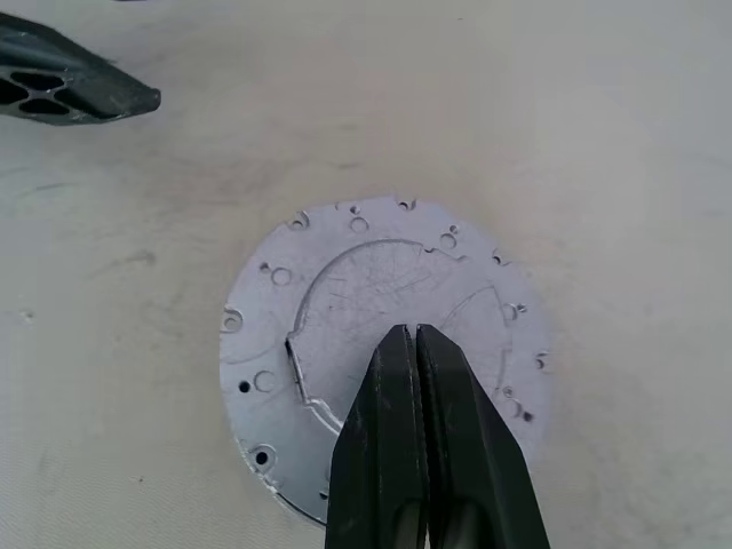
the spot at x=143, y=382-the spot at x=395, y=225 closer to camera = the spot at x=395, y=225
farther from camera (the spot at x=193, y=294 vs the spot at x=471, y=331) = the spot at x=193, y=294
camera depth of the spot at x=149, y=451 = 5.6 inches
